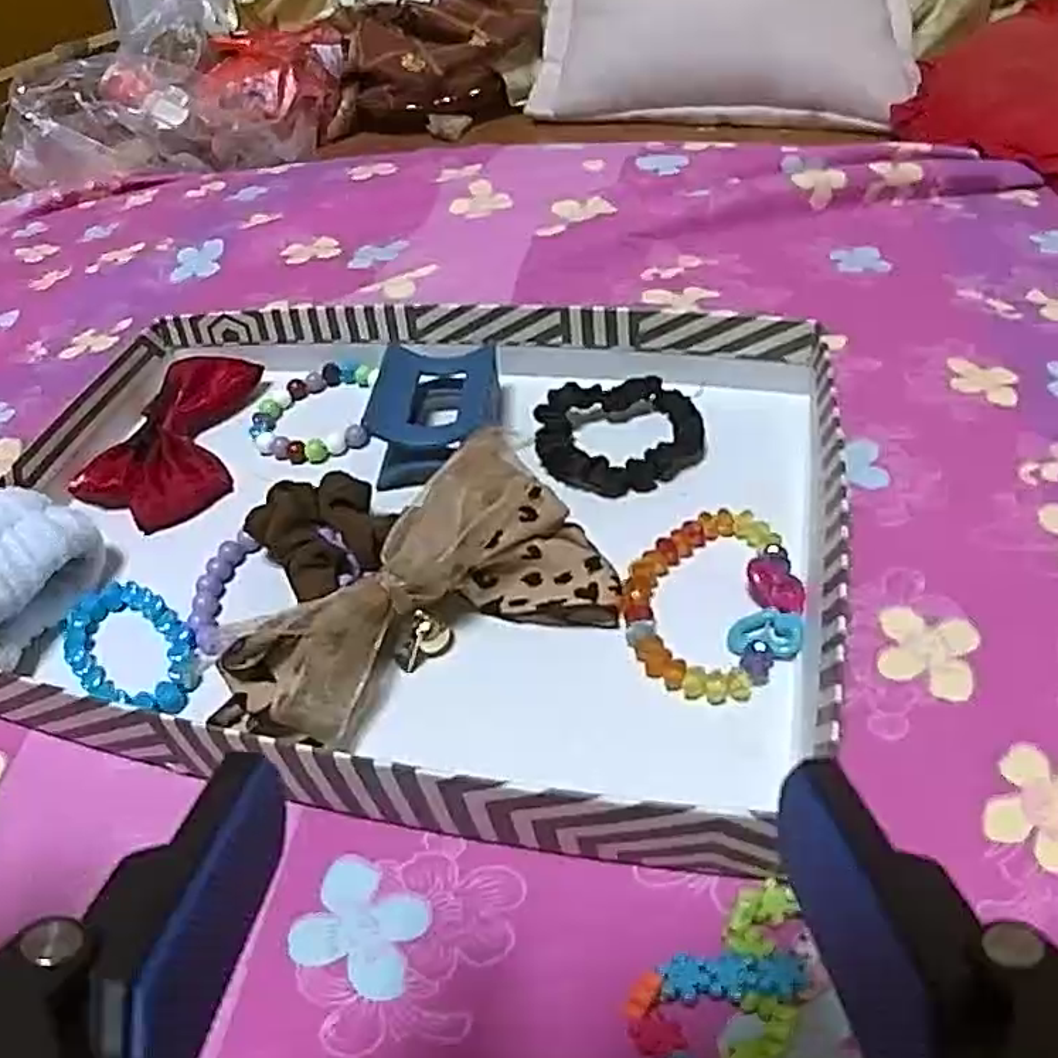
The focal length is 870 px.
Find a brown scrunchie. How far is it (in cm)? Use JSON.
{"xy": [298, 516], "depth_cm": 29.6}
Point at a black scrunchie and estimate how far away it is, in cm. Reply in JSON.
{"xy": [565, 408], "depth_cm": 34.1}
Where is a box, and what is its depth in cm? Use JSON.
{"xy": [543, 740], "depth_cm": 24.7}
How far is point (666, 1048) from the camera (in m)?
0.176
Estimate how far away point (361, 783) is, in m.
0.213
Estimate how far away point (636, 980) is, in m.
0.190
